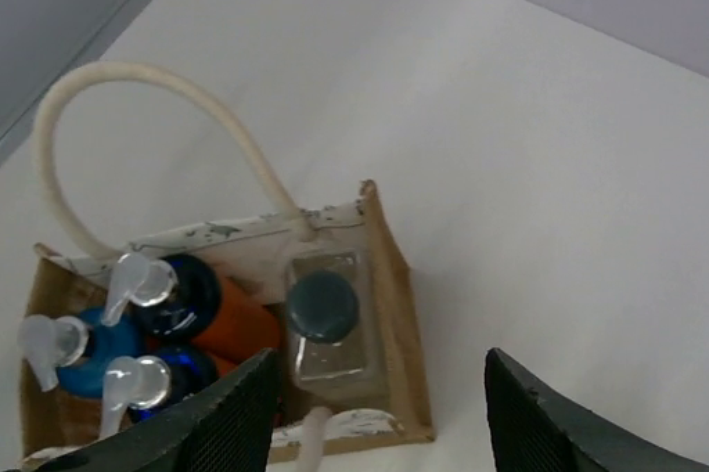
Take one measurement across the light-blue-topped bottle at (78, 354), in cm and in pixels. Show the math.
Actual span: about 6.0 cm
Opposite edges: (28, 360), (143, 347)
Apparent span = sqrt((143 - 28)^2 + (360 - 347)^2) = 116 px
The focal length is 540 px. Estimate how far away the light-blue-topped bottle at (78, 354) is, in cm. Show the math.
Depth = focal length * actual span / apparent span = 540 * 6.0 / 116 = 27.9 cm
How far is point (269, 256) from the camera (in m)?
0.365
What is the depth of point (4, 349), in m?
0.484
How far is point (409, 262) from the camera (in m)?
0.459
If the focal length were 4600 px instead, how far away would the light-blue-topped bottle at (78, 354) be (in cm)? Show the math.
Depth = focal length * actual span / apparent span = 4600 * 6.0 / 116 = 237.9 cm
